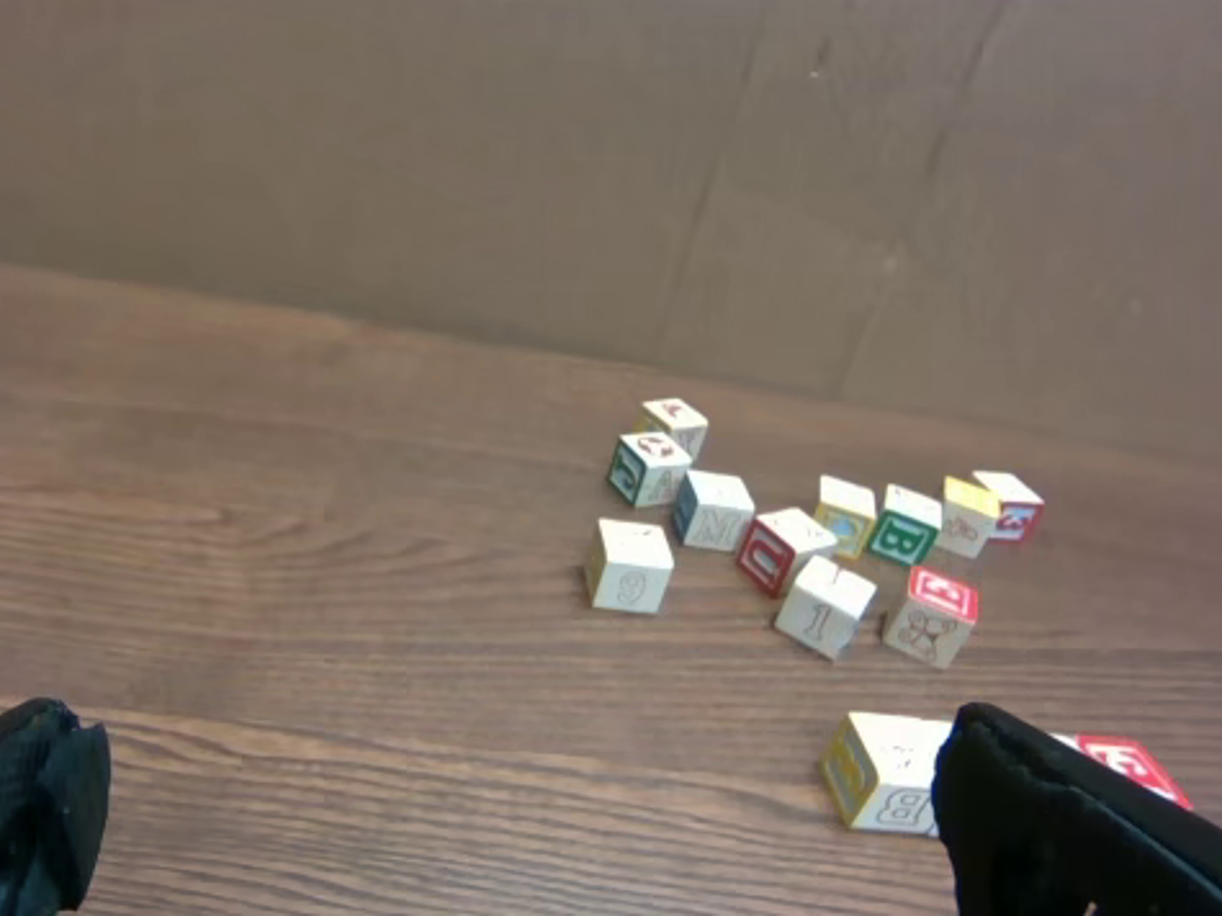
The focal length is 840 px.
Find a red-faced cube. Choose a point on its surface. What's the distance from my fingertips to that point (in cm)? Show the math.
Where the fingertips would meet: at (484, 751), depth ≈ 9.5 cm
Red-faced cube: at (788, 539), depth ≈ 39.8 cm
Forward = object depth - fingertip depth = 39.8 - 9.5 = 30.3 cm
Right of the fingertips ≈ 14.2 cm
Down from the fingertips ≈ 0.6 cm
Straight-line distance = √(forward² + right² + down²) = √(30.3² + 14.2² + 0.6²) = 33.5 cm
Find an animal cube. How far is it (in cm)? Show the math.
Location: (629, 564)
Edge pixels: (622, 610), (635, 524)
Size in pixels = √((635 - 622)² + (610 - 524)²) = 87 px
Physical size ≈ 3.9 cm
Distance from the camera = focal length · physical size / size in pixels = 840 · 3.9 / 87 = 37.7 cm
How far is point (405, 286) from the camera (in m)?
0.606
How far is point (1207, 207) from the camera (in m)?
0.569
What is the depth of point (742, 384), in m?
0.630
